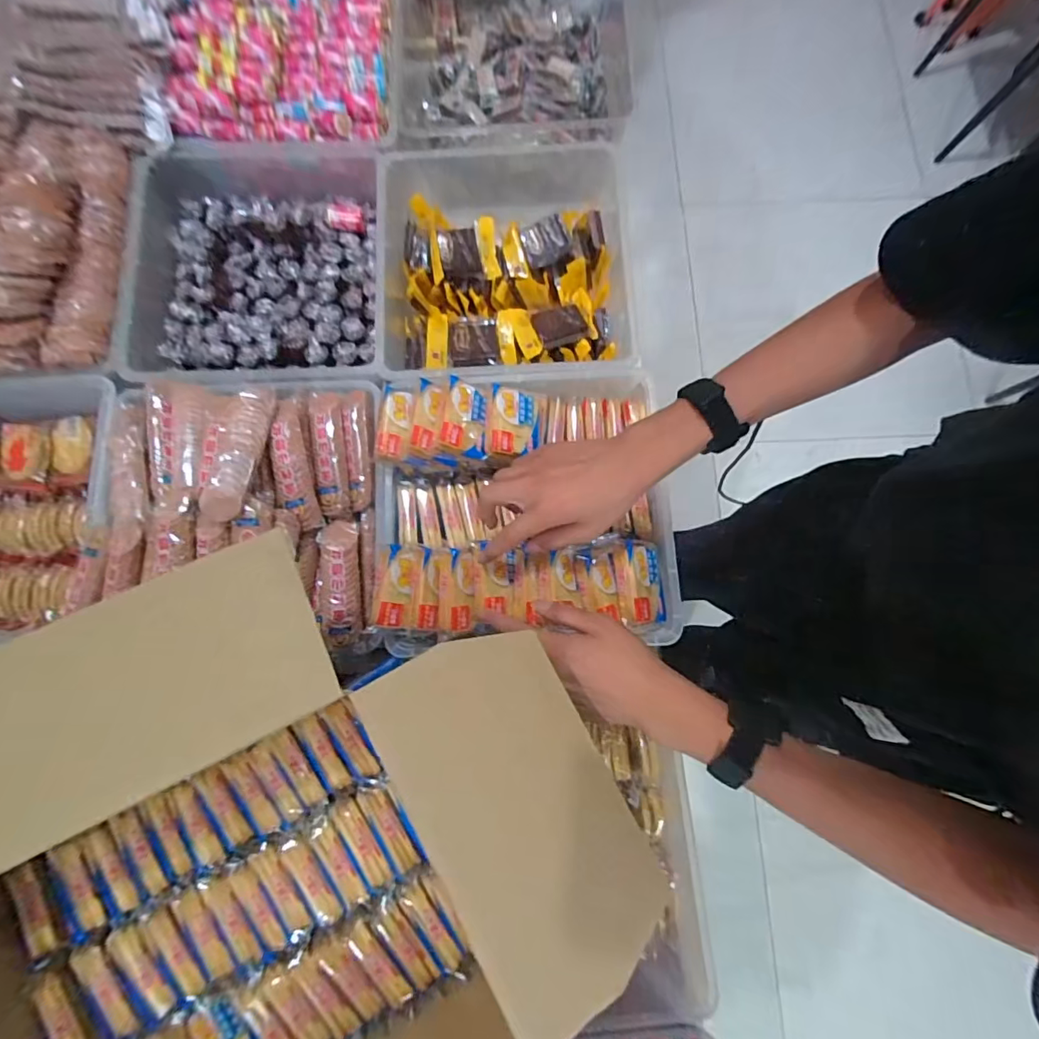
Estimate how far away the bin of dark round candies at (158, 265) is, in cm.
58.5
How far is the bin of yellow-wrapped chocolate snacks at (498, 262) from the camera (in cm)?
62.7
